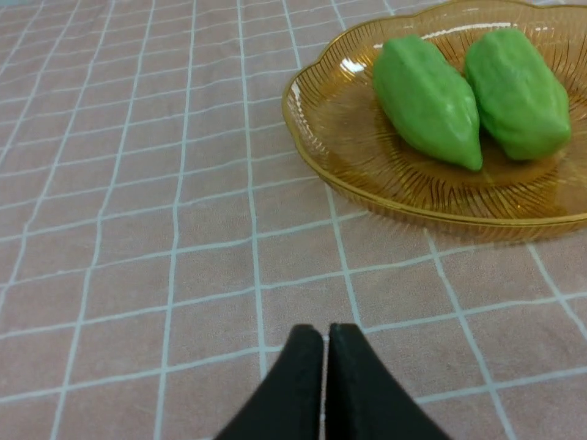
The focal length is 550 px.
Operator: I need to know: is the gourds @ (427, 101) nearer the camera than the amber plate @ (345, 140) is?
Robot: yep
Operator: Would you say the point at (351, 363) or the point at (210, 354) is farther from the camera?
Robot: The point at (210, 354) is farther.
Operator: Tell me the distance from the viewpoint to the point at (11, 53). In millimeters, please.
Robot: Roughly 558 millimetres.
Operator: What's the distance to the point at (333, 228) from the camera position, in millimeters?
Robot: Roughly 303 millimetres from the viewpoint.
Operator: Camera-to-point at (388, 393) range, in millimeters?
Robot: Depth: 86 millimetres.
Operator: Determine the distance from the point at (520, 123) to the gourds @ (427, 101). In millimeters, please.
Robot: Close to 51 millimetres.
